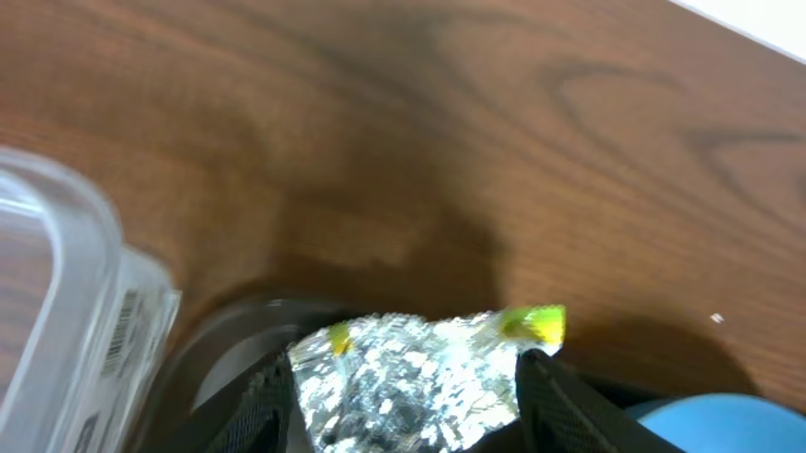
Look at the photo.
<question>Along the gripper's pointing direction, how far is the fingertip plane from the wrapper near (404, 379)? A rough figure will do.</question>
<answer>4 cm</answer>
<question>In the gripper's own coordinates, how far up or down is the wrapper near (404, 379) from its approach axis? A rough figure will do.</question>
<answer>4 cm down</answer>
